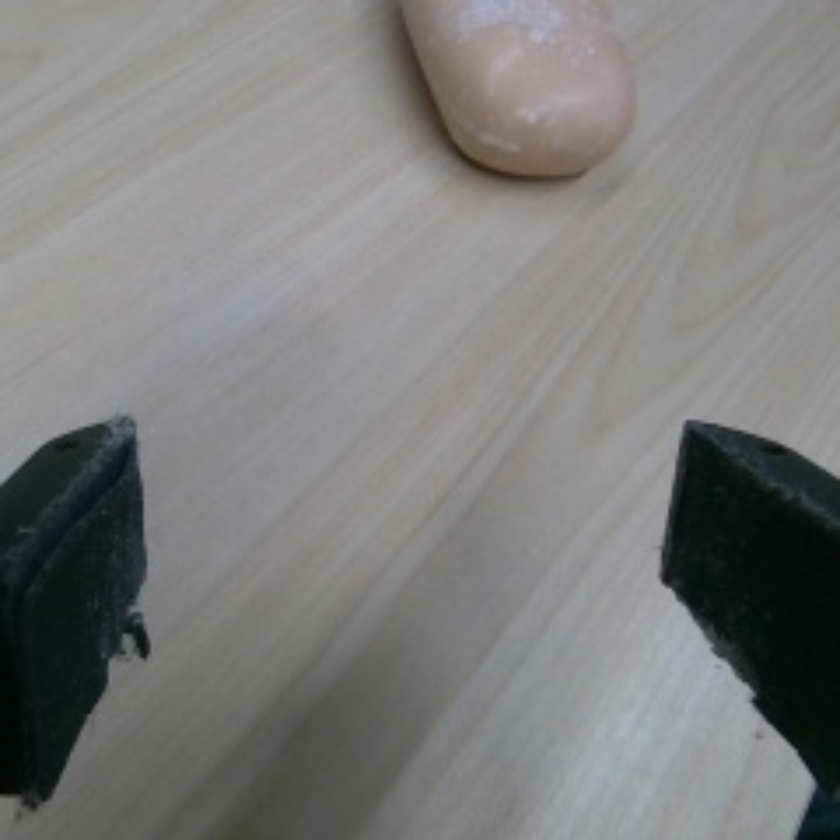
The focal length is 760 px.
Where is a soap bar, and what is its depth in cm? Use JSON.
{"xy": [523, 61], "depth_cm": 18.2}
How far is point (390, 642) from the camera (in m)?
0.139
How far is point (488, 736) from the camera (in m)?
0.134
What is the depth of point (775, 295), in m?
0.203
